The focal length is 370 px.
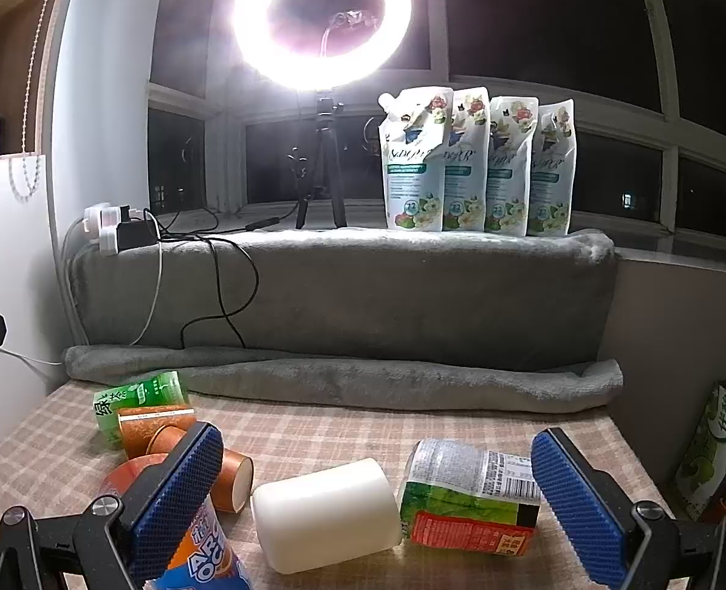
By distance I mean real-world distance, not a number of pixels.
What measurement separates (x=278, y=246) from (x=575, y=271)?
36.1 cm

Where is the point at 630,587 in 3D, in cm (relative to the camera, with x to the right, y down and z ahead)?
(4.7, 5.0, 3.7)

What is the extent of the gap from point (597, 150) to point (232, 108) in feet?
4.022

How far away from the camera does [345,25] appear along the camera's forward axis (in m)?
0.458

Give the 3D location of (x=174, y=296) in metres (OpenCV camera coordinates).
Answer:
(-0.263, -0.001, 0.475)

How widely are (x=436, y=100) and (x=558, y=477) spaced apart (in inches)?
19.92

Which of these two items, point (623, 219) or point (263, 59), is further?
point (623, 219)

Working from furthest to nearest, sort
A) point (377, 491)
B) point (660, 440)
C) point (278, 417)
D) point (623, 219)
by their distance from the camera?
point (623, 219), point (660, 440), point (278, 417), point (377, 491)

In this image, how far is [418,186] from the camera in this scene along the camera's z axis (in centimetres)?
50.6

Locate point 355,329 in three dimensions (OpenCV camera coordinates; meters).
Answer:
(-0.010, 0.041, 0.456)

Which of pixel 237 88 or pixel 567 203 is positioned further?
pixel 237 88

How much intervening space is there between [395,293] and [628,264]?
0.307 m

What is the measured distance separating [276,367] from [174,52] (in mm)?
980

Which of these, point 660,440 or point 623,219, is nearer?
point 660,440

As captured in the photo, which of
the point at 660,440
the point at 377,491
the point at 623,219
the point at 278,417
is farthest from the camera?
the point at 623,219

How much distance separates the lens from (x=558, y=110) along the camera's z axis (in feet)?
1.530

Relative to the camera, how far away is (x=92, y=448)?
327mm

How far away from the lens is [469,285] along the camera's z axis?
1.391ft

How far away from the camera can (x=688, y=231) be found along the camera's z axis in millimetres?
999

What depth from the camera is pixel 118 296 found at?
1.605 feet

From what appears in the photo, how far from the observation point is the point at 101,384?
0.465m

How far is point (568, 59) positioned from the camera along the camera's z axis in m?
0.934

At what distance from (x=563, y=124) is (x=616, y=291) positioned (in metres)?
0.262
